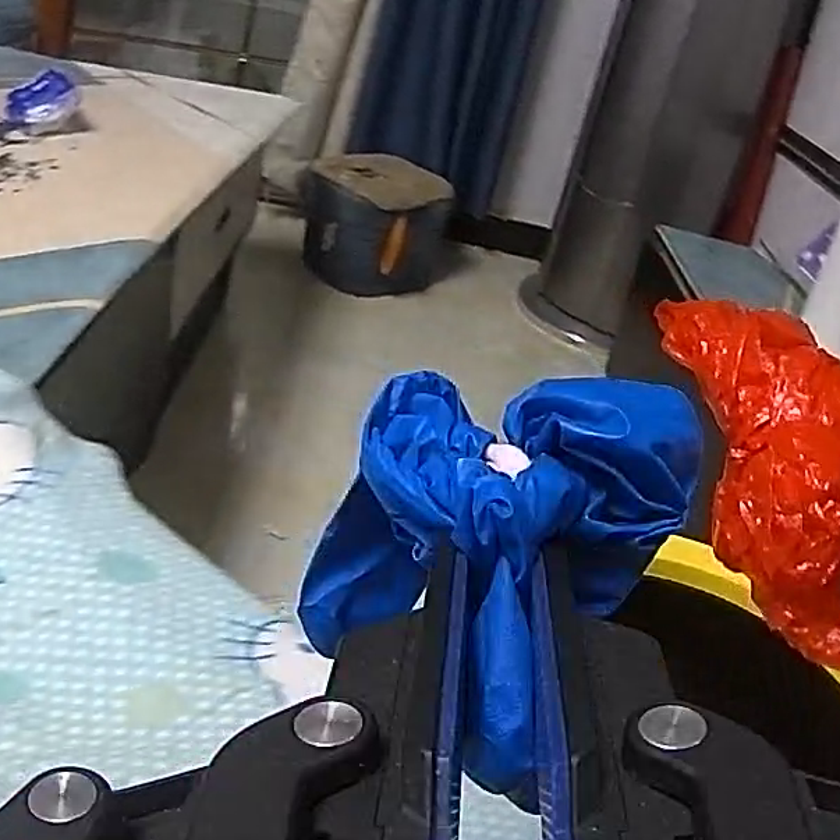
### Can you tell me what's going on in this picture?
A black gripper is holding a bunched piece of blue fabric in a room with a table, a curtain and a shiny metal column.

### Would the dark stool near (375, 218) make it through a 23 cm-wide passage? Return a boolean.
false

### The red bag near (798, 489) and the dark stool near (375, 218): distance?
About 162.9 cm, straight-line.

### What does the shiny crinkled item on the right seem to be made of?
Thin plastic

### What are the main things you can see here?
Gripper, bunched cloth, plastic bag, table, stool-like box, curtain, metal column

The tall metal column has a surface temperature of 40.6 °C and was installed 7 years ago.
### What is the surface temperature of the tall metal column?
40.6 °C

